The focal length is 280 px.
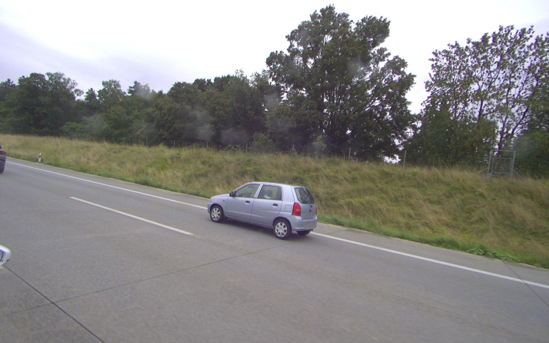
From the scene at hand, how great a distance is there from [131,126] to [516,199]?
176 feet

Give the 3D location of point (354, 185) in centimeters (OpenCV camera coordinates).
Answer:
(502, 38, 1792)

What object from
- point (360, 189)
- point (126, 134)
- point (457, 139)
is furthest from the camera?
point (126, 134)

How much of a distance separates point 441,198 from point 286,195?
39.1 ft

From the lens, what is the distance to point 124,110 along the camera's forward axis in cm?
5222

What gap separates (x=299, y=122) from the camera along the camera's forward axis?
90.3ft

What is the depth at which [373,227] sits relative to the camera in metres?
12.0

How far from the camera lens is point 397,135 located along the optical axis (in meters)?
28.3

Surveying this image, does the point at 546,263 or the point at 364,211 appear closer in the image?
the point at 546,263

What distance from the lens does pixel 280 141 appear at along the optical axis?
97.8 feet

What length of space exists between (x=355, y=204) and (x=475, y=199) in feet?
20.2

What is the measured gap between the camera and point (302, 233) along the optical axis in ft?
23.6

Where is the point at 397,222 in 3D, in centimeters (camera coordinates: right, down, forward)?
(627, 215, 1457)

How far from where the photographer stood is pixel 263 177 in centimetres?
2094

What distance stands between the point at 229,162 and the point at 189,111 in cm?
1829

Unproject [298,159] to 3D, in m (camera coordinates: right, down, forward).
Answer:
(1.79, -1.46, 22.27)

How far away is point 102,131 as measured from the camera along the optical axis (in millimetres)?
53637

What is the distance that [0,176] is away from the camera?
12.8 meters

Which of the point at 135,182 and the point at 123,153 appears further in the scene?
the point at 123,153

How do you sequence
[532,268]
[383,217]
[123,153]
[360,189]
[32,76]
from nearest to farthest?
[532,268] → [383,217] → [360,189] → [123,153] → [32,76]

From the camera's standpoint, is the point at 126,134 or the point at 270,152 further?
the point at 126,134

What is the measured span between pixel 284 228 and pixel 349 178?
12.2m

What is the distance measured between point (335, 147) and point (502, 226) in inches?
612
